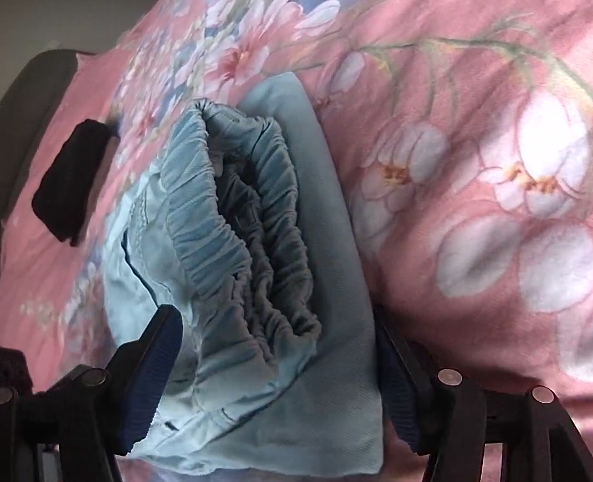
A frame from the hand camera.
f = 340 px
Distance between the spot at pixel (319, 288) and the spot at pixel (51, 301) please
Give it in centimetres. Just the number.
75.1
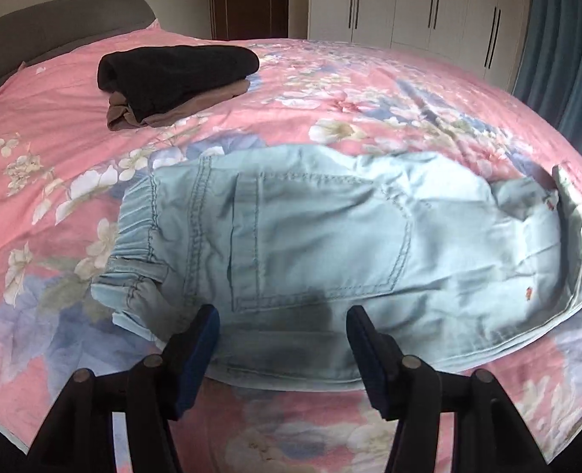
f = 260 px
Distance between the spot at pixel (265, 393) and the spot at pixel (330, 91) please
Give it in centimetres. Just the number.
46.0
